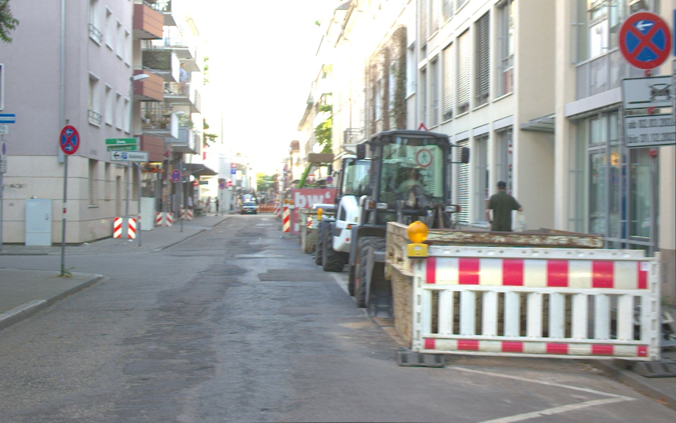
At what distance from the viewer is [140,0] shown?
163ft

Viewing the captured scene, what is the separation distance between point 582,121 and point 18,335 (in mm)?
13009

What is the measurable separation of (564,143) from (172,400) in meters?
20.2

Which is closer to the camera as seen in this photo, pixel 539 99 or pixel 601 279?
pixel 601 279

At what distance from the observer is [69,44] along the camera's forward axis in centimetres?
3728

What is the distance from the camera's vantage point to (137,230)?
45.2 metres

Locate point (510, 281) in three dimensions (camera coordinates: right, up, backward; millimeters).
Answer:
(1585, -667, -10925)

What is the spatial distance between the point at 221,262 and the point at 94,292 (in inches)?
299

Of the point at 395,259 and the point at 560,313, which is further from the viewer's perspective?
the point at 395,259

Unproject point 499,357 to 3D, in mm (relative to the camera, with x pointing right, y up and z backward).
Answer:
(1549, -1407, -11416)

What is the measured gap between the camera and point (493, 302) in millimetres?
11329

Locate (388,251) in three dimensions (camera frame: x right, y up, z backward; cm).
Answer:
(67, -56, -1538)

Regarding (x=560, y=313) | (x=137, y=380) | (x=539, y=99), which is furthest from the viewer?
(x=539, y=99)

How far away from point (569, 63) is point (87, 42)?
16284 mm

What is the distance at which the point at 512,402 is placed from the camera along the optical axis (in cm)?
894

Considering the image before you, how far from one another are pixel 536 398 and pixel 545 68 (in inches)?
761

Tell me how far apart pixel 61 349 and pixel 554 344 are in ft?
15.9

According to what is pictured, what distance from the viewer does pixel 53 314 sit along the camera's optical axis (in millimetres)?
16205

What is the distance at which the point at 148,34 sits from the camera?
5419cm

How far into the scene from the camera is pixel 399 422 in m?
7.86

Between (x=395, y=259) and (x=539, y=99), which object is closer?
(x=395, y=259)

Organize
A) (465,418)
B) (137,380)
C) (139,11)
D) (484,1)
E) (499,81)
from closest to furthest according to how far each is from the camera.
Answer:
(465,418)
(137,380)
(499,81)
(484,1)
(139,11)

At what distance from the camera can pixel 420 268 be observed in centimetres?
1209
